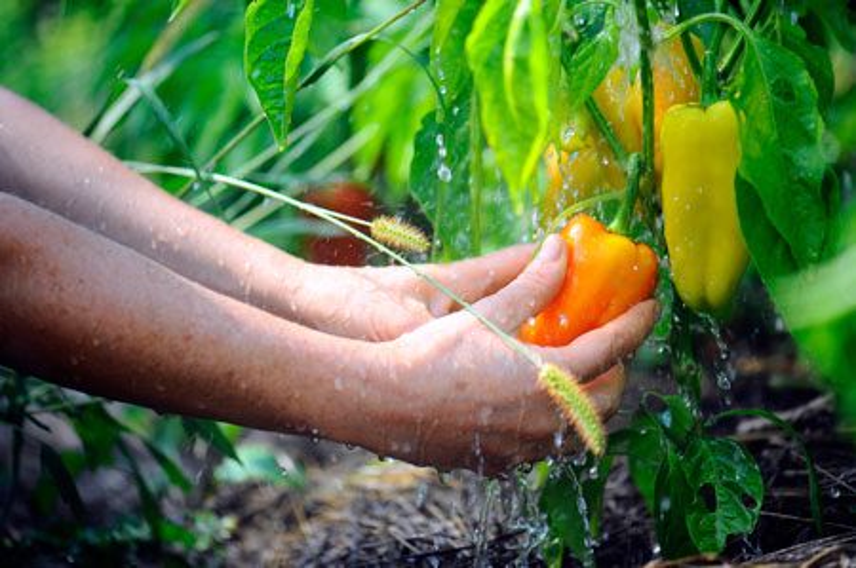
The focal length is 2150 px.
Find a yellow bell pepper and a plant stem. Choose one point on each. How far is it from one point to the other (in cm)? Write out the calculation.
Yellow bell pepper: at (702, 204), depth ~ 107.4 cm
Plant stem: at (358, 234), depth ~ 107.2 cm
Offset in the image plane ~ 17.3 cm
Depth offset = 107.4 - 107.2 = 0.2 cm
Straight-line distance = sqrt(offset in the image plane**2 + depth offset**2) = sqrt(17.3**2 + 0.2**2) = 17.3 cm
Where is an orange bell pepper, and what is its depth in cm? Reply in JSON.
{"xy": [594, 284], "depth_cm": 106.6}
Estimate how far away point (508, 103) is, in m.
0.826
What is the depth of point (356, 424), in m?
1.003
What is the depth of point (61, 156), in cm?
119.3
